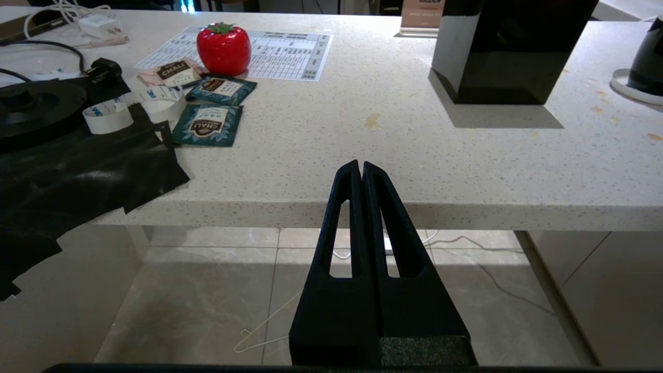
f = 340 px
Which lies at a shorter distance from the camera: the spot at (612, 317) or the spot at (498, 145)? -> The spot at (498, 145), it seems.
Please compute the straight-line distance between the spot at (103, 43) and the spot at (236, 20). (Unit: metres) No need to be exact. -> They're about 0.26 m apart.
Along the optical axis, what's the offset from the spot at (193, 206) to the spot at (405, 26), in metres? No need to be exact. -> My estimate is 0.36 m.
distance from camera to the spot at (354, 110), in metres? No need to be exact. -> Roughly 0.45 m from the viewpoint.
